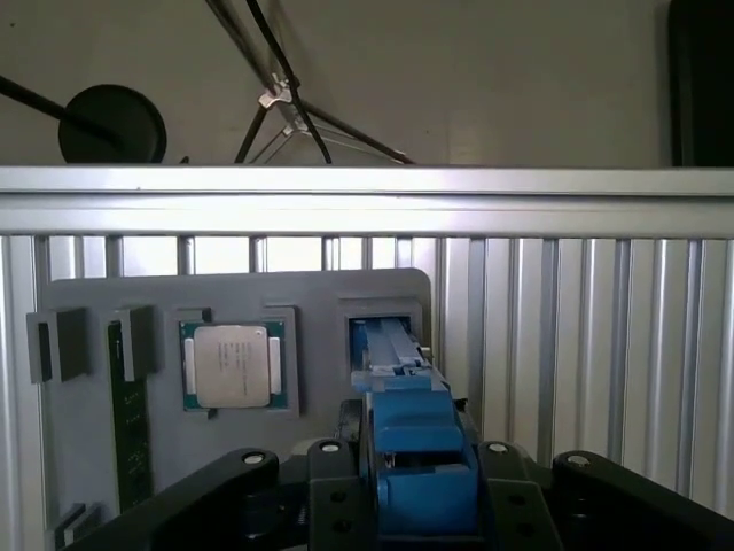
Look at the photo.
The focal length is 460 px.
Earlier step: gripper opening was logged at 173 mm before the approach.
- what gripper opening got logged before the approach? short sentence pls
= The gripper opening was logged at 173 mm.
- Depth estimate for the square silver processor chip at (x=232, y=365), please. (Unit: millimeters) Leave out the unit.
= 230
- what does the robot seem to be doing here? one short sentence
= It seems to be picking or placing a part at a slot in the grey fixture that holds computer components.
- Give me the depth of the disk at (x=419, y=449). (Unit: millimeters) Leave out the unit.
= 102
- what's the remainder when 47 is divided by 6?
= It's 5
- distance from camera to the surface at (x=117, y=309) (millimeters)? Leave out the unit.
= 237
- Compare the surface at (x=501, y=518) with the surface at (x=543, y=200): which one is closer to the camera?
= surface at (x=501, y=518)
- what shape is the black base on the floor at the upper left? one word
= Round
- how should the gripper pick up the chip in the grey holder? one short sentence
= Grip it lightly by its edges and keep off the contacts underneath.
